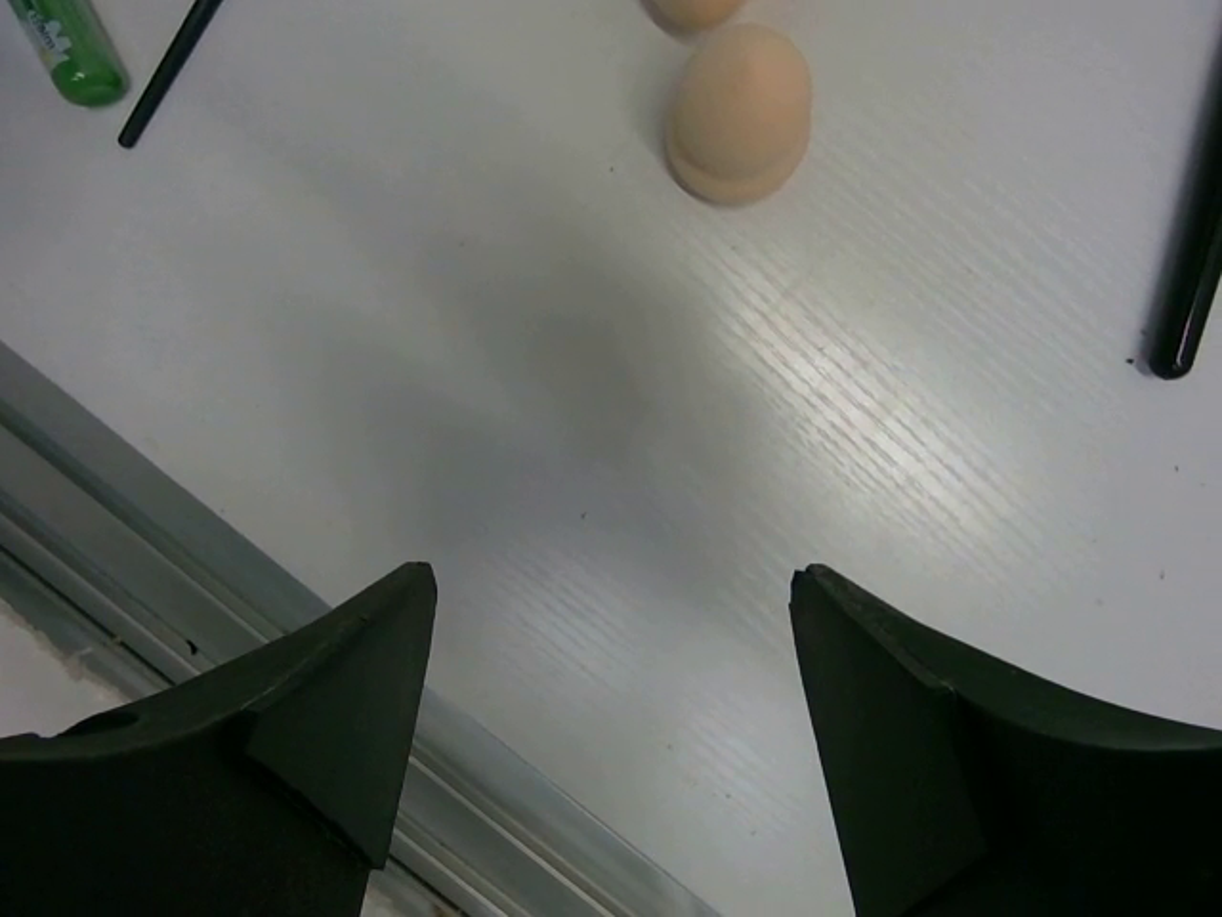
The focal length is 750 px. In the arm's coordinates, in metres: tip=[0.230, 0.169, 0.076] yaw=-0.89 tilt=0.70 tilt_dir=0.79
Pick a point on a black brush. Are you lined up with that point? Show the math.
Black brush: pixel (1188, 249)
Spot straight below the gripper: (642, 487)
Error right in the picture ~ 0.158 m
Error up in the picture ~ 0.071 m
Picture right, in the arm's axes = (cos(yaw), sin(yaw)) = (cos(-0.89), sin(-0.89)) = (0.629, -0.777)
Picture up, in the arm's axes = (-sin(yaw), cos(yaw)) = (0.777, 0.629)
Move = error right * picture right + error up * picture up = 0.158 * (0.629, -0.777) + 0.071 * (0.777, 0.629) = (0.155, -0.078) m
Goal = tip + move = (0.230, 0.169) + (0.155, -0.078) = (0.385, 0.091) m
Distance to move = sqrt(0.155**2 + (-0.078)**2) = 0.174 m
Lined up (within 0.02 m)? 0.174 >= 0.02, so no
